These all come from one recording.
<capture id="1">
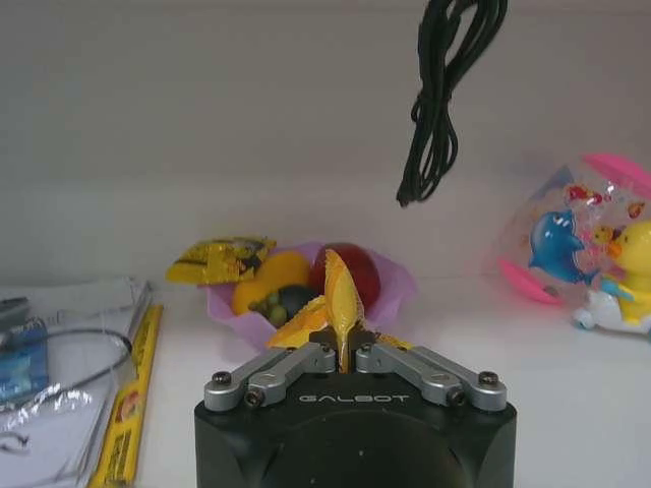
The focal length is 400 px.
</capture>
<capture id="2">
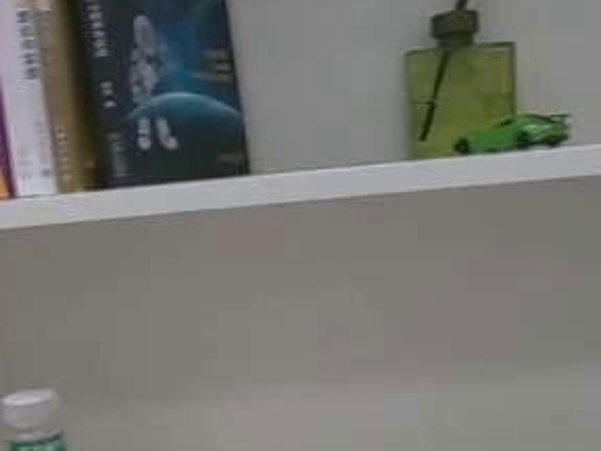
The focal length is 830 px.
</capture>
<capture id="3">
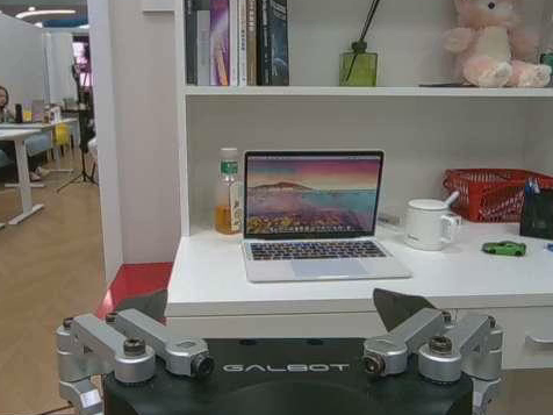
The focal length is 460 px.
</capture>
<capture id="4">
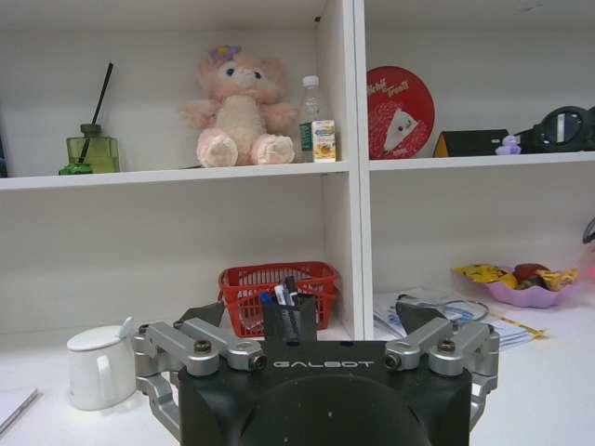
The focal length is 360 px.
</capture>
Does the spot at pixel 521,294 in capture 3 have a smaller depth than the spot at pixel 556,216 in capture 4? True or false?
true

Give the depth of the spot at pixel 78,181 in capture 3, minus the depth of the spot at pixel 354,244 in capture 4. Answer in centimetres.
451.0cm

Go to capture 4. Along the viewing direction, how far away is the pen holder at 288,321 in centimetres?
around 60.8cm

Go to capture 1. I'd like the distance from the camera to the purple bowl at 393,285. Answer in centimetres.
around 41.2cm

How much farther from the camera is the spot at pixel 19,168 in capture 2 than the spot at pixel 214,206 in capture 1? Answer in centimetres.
10.5cm

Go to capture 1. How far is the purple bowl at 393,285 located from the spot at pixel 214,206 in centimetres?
around 23.6cm

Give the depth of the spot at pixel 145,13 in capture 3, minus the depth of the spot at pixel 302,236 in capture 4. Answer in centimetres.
24.7cm

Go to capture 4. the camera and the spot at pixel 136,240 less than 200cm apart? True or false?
true

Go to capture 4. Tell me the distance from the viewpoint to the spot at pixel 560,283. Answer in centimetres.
around 79.1cm

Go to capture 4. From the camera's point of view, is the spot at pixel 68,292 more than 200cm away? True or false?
false

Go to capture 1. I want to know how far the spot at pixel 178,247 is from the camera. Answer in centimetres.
around 49.9cm

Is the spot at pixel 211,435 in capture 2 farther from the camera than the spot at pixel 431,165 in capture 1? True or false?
true

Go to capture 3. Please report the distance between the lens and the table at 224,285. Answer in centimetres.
around 81.7cm

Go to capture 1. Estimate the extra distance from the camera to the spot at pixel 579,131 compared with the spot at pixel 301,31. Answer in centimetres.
around 6.6cm

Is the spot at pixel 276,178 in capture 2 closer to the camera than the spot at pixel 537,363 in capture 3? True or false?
true

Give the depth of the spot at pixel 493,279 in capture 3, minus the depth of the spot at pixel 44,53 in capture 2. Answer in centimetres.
30.7cm

